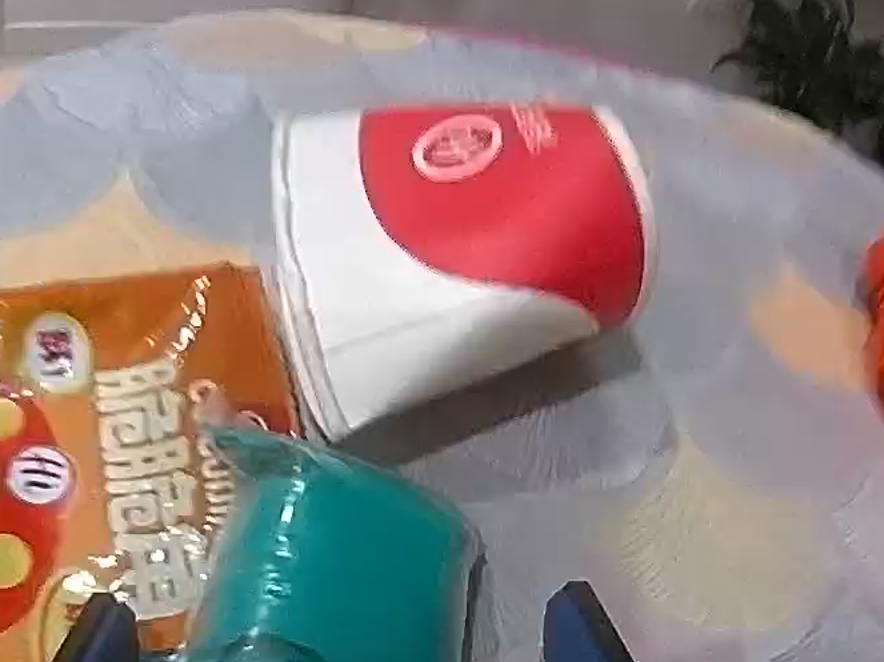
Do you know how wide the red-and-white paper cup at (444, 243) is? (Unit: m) 0.077
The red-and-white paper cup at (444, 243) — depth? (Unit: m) 0.158
